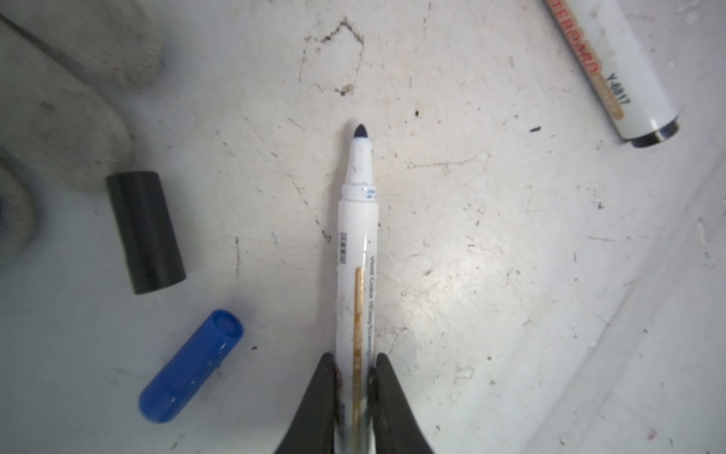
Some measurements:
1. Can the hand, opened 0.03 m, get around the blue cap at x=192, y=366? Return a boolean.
True
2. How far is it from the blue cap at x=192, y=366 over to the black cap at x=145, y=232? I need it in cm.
4
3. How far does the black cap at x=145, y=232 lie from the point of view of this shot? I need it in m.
0.08
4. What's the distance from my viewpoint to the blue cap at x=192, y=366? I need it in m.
0.08
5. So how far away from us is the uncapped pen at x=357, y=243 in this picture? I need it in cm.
8
